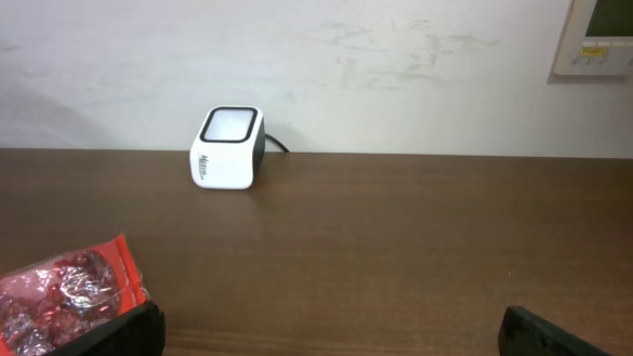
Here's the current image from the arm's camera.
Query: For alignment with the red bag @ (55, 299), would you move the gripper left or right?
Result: left
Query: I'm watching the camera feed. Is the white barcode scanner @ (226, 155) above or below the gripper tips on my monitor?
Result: above
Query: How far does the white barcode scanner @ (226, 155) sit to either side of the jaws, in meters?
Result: left: 0.146
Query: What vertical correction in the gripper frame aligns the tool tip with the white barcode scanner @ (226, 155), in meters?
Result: down: 0.082
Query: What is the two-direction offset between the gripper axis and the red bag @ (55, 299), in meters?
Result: left: 0.208 / down: 0.111
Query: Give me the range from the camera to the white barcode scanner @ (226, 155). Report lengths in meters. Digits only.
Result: 0.485
